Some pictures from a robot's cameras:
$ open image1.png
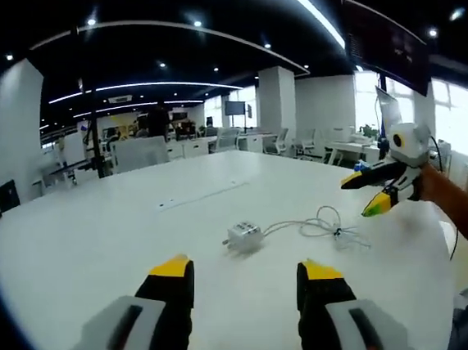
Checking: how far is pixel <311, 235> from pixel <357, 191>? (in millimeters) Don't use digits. two hundred eighty-five millimetres
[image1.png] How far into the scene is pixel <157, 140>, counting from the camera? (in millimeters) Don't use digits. one thousand three hundred sixty-seven millimetres
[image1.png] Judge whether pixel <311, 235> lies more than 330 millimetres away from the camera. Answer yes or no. no
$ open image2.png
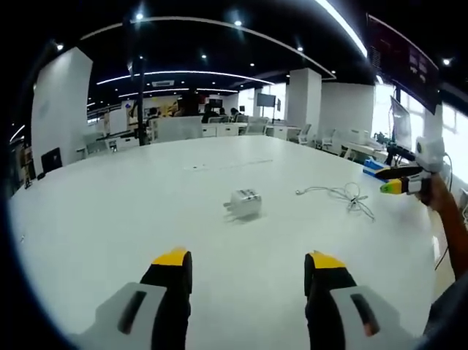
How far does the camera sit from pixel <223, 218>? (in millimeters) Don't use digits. two hundred thirty-three millimetres
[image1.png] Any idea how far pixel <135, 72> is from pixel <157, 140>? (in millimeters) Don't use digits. three thousand five hundred four millimetres
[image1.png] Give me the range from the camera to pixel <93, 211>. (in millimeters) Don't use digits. three hundred sixty-eight millimetres
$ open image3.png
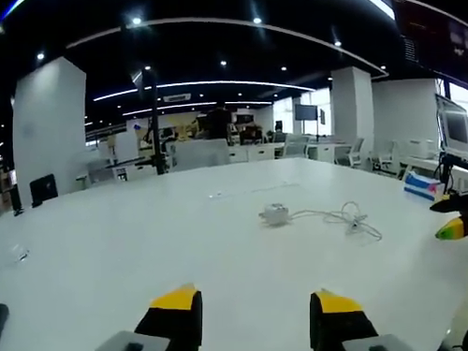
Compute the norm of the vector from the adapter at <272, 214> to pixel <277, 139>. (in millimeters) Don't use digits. four thousand eight hundred forty-five millimetres
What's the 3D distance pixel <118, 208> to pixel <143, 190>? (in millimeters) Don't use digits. two hundred nine millimetres
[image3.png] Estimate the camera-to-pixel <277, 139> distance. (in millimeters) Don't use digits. four thousand nine hundred seventy-eight millimetres
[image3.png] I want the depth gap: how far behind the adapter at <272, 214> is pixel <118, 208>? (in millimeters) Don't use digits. one hundred ninety-eight millimetres
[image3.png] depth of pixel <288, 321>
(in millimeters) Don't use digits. one hundred forty-nine millimetres
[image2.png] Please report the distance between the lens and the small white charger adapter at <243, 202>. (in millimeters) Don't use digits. two hundred twenty-two millimetres
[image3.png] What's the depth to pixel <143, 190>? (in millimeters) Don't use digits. seven hundred fifty-five millimetres
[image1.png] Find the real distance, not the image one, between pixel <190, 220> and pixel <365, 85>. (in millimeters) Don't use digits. four thousand eight hundred eighteen millimetres
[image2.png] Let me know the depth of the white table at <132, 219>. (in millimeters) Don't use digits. two hundred four millimetres
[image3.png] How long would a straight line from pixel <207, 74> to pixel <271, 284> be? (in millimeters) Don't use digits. five thousand one hundred forty-three millimetres
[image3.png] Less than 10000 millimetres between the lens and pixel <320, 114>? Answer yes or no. yes
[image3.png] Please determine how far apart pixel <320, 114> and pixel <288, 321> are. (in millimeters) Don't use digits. four thousand seven hundred forty-seven millimetres
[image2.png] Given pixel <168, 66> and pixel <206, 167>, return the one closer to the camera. pixel <206, 167>
